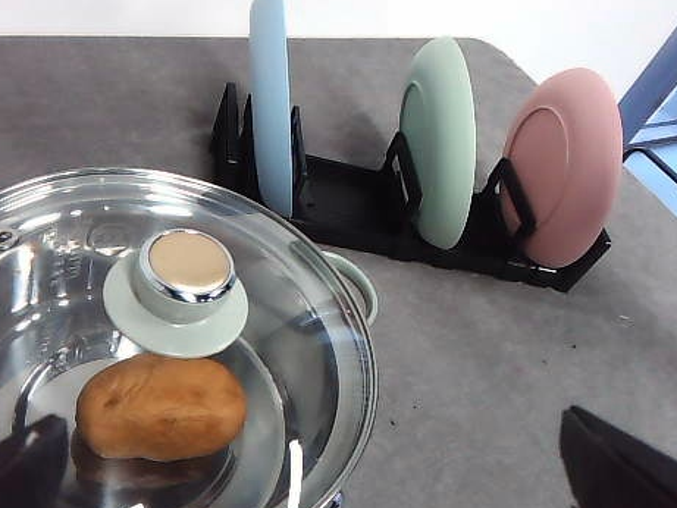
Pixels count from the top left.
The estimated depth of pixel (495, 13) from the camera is 111.9 centimetres.
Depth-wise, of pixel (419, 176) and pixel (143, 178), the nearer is pixel (143, 178).
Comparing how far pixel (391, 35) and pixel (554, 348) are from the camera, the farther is pixel (391, 35).
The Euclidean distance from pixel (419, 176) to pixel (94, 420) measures 38.5 centimetres.
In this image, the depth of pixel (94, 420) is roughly 36.2 centimetres.
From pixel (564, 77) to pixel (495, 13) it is 50.7 centimetres.
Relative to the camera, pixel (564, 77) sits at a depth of 66.4 centimetres.
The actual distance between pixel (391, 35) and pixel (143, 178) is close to 70.8 centimetres.
